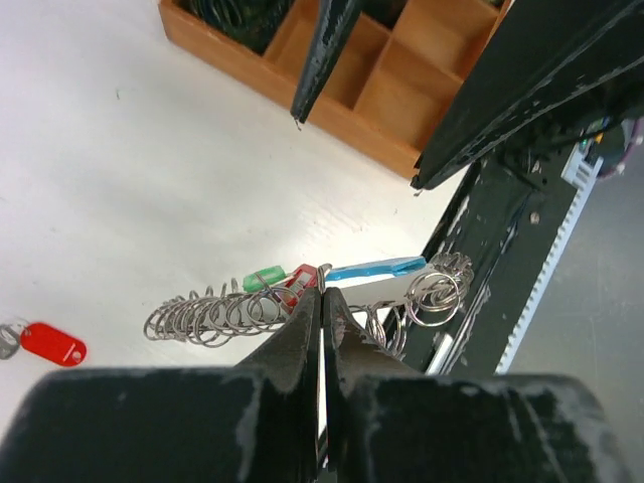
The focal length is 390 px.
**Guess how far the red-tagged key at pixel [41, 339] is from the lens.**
30.0 centimetres.

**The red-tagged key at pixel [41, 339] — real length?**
4.9 centimetres.

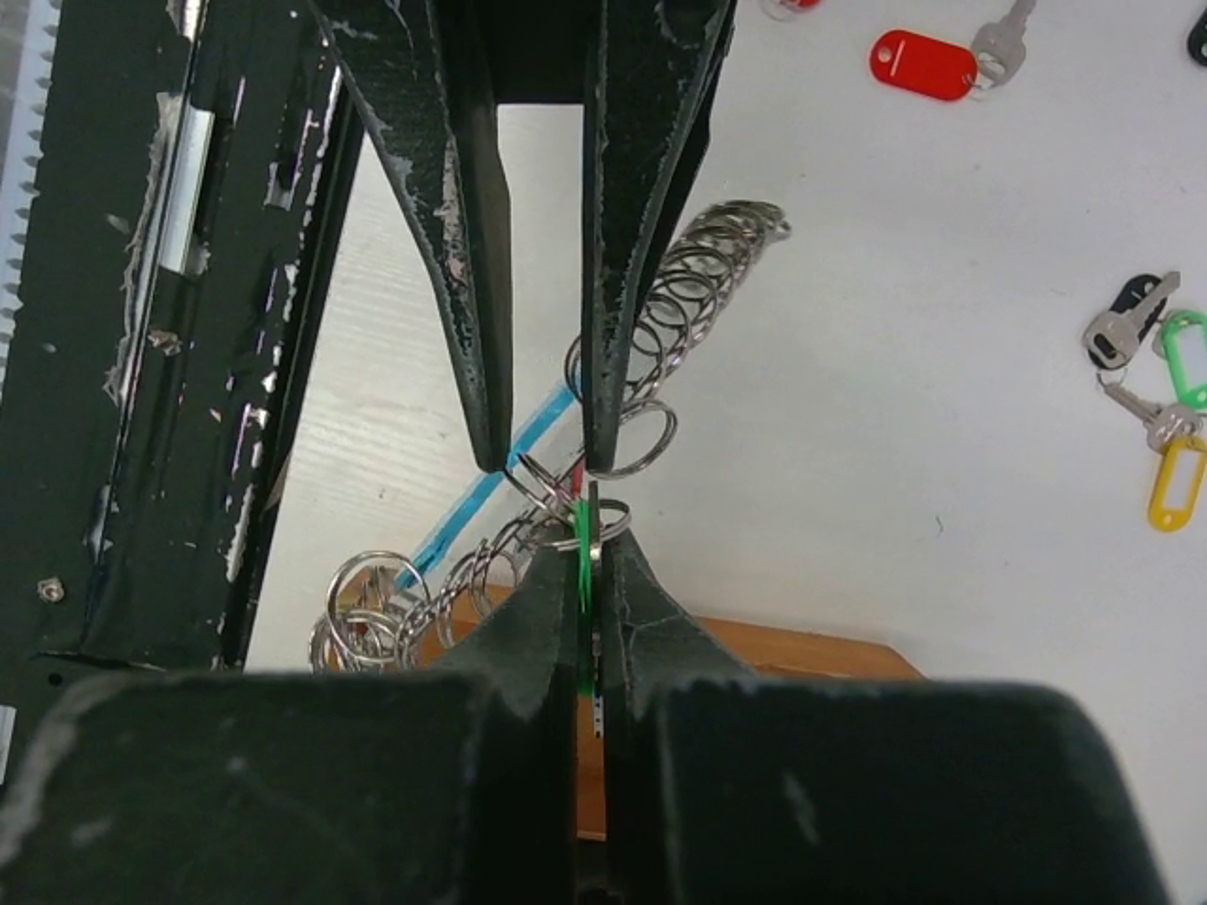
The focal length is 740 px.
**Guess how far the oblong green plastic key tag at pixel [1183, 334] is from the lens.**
34.8 centimetres.

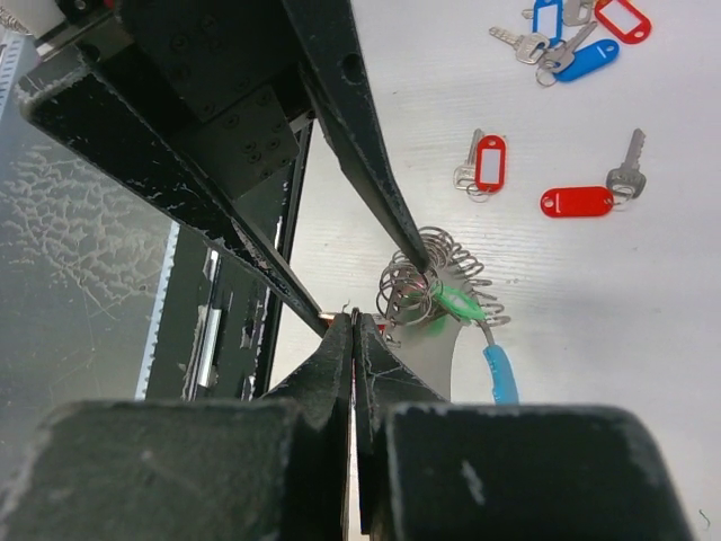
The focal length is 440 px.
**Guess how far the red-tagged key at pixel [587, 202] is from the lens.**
31.5 centimetres.

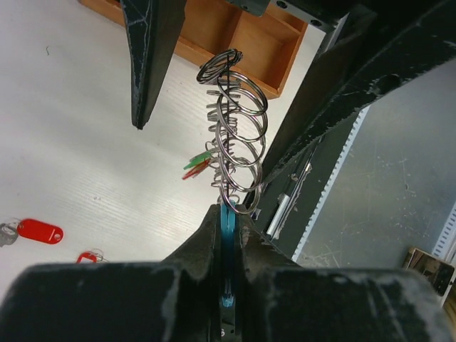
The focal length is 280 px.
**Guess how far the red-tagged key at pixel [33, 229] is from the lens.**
32.6 centimetres.

